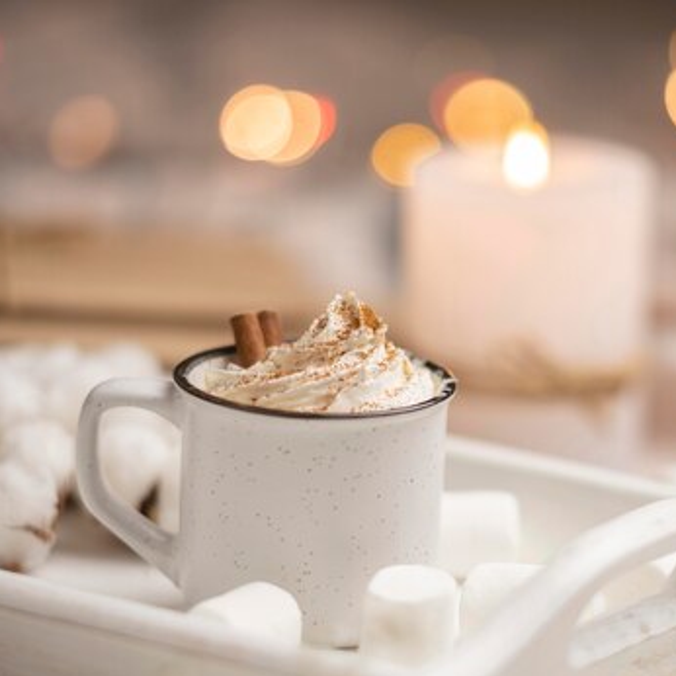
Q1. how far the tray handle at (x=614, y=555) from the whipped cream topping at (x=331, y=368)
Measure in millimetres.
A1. 95

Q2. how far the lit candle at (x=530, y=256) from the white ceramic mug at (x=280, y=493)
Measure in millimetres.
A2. 286

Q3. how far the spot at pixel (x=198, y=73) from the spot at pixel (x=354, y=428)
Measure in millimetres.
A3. 562

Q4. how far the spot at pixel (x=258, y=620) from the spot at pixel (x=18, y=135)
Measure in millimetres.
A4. 573

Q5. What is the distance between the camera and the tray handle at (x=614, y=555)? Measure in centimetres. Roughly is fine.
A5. 72

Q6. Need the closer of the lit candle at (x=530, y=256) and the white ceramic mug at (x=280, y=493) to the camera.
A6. white ceramic mug

